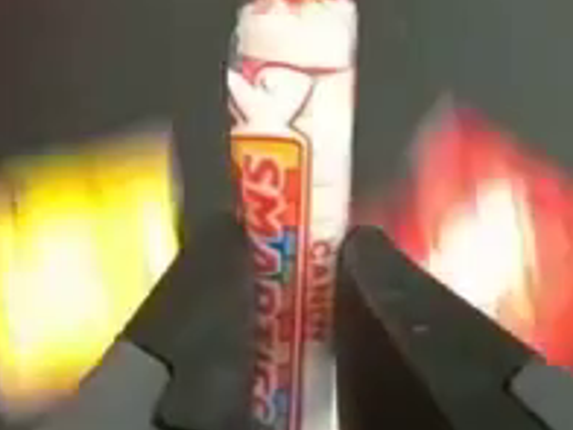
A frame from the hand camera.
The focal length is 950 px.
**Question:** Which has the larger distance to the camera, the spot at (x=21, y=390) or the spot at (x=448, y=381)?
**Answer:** My answer is the spot at (x=21, y=390).

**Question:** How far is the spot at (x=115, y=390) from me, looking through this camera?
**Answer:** About 70 mm from the camera.

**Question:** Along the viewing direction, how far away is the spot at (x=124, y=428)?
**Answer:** 64 mm from the camera.

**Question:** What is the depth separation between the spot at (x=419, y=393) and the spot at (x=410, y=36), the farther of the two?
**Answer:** It's 274 mm deeper.

